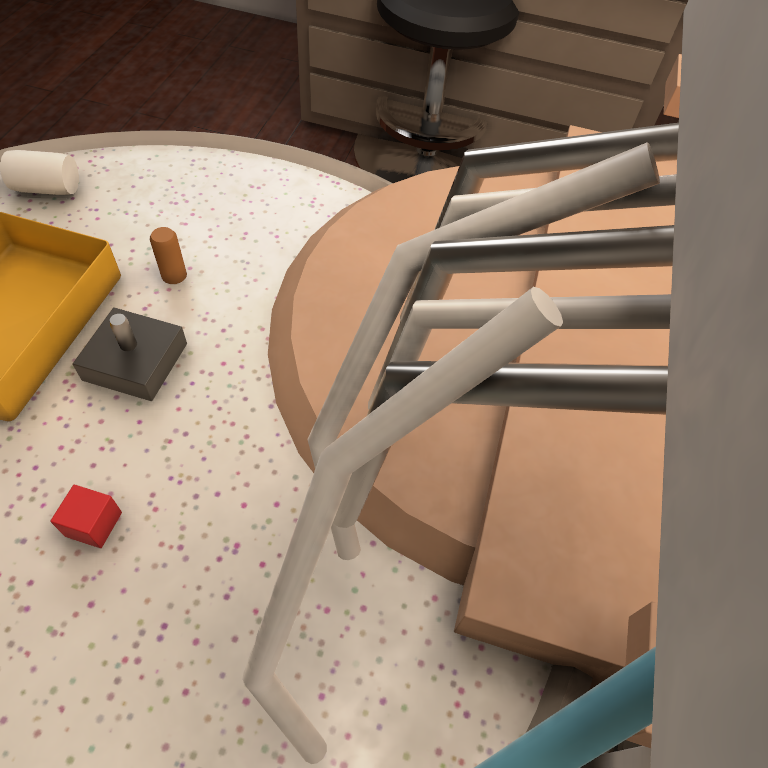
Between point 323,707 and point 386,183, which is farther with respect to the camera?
point 386,183

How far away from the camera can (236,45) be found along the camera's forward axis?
2987mm

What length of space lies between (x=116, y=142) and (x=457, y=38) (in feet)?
3.929

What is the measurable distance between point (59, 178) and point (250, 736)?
995 millimetres

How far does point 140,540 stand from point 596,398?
696 mm

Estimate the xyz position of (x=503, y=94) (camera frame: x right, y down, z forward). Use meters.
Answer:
(0.437, -1.058, 2.312)

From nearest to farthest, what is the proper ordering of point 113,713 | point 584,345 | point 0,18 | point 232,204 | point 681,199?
point 681,199
point 113,713
point 584,345
point 232,204
point 0,18

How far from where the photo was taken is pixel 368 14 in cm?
222.3

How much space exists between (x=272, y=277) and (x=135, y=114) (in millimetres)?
1960

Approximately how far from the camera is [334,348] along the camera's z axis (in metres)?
1.001

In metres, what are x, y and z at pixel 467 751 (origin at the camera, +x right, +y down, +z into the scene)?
(0.097, 0.428, 0.736)

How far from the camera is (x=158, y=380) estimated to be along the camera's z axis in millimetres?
969

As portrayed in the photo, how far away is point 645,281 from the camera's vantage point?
42.35 inches

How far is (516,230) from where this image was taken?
463 mm

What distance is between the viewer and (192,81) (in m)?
2.798

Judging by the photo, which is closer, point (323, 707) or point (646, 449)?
point (323, 707)

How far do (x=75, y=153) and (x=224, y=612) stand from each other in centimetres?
99.0

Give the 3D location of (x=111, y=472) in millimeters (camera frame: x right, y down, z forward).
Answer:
(-388, 126, 900)

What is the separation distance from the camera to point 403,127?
234.6 cm

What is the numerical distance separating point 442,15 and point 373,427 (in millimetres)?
1962

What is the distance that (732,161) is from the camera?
0.771 feet

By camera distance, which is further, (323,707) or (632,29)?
(632,29)

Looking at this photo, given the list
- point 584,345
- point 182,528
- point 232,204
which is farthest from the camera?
point 232,204
